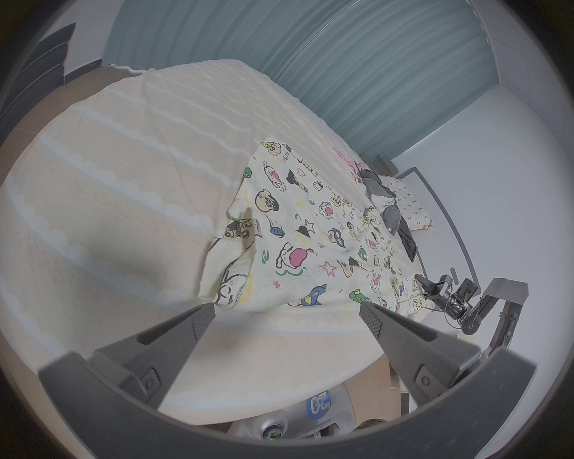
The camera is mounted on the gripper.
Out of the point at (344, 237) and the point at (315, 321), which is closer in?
the point at (315, 321)
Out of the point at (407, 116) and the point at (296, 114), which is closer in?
the point at (296, 114)
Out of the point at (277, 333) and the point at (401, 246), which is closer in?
the point at (277, 333)
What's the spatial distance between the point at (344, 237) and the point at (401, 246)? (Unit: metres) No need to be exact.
0.71 metres
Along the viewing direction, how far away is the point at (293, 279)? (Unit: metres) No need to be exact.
0.16 metres
